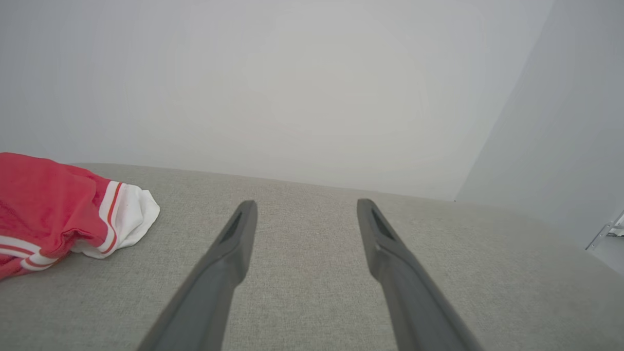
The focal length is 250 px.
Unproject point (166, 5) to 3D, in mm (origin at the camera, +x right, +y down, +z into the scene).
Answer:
(-261, -304, 425)

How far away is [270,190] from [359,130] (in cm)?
30.2

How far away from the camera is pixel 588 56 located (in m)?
0.582

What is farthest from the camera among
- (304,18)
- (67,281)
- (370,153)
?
(370,153)

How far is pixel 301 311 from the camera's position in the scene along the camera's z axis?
0.233 m

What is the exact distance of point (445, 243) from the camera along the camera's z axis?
34.6cm

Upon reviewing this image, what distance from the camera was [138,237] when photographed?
0.271 metres

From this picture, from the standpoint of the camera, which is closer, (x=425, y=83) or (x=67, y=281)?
(x=67, y=281)

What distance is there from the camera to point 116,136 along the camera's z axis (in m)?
0.520

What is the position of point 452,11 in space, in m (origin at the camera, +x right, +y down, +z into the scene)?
(0.298, -0.351, 0.509)

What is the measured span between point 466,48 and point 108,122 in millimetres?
796

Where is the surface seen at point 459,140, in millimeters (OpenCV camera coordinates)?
(392, -95, 662)

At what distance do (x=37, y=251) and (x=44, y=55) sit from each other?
45.3cm

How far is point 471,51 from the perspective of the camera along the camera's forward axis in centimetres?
55.9

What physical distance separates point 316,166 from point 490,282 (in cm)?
42.3

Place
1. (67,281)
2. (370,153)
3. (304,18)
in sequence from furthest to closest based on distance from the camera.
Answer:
1. (370,153)
2. (304,18)
3. (67,281)

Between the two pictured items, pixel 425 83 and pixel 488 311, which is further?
pixel 425 83

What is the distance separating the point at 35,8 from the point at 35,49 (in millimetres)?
71

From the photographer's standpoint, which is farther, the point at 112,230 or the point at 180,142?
the point at 180,142

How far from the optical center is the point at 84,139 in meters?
0.511

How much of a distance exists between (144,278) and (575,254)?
58.4 cm

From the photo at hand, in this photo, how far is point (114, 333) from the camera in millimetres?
191

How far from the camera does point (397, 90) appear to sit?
1.880 ft
